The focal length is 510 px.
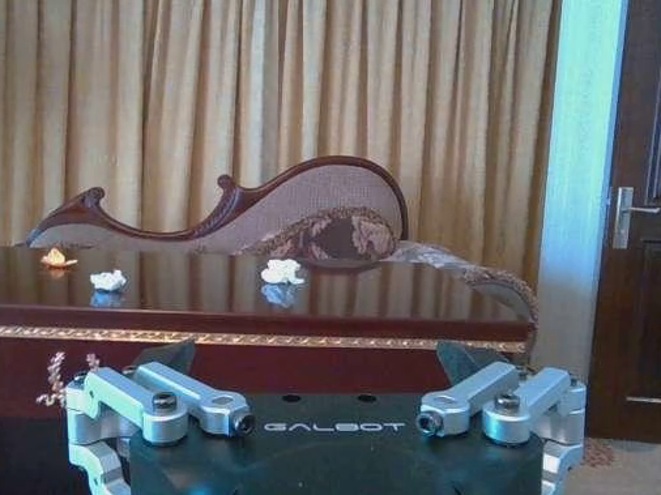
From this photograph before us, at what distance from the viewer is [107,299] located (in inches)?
26.21

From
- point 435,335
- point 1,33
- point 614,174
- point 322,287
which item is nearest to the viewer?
point 435,335

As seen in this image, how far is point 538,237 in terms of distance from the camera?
3.007m

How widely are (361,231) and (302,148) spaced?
0.932 m

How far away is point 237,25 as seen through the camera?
8.559 feet

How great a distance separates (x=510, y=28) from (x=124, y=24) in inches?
82.00

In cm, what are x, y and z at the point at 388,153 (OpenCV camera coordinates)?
(31.8, -52.1, 284.2)

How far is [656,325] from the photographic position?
208.1cm

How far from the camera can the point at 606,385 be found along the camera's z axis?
83.97 inches

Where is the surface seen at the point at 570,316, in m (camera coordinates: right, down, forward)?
(1.039, 0.300, 2.308)

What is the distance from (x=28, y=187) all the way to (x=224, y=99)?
1140mm

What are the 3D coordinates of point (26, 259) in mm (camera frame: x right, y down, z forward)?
(-546, 22, 880)

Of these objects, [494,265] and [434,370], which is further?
[494,265]

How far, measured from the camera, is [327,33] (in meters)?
2.717

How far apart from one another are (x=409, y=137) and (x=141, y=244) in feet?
5.058

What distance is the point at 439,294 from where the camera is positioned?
2.682 ft

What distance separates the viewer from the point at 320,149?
2791 mm

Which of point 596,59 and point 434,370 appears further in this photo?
point 596,59

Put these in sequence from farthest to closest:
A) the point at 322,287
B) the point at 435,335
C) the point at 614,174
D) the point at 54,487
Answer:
the point at 614,174
the point at 54,487
the point at 322,287
the point at 435,335

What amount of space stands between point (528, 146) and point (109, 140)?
230.3 cm

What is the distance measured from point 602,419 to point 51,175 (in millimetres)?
2813

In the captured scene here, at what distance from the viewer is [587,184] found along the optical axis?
221.8cm

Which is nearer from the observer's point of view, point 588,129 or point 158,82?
point 588,129
